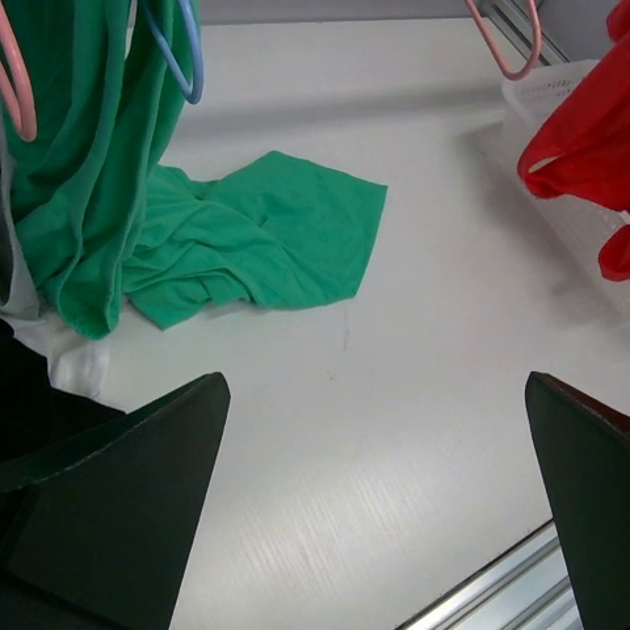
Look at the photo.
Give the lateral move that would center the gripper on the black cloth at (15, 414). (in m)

Left by 0.245 m

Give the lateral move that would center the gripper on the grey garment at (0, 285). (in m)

Left by 0.232 m

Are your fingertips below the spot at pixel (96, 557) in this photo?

No

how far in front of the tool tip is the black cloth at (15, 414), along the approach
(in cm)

About 8.8 cm

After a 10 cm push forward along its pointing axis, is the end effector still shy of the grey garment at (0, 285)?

Yes

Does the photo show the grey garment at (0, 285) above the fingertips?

Yes

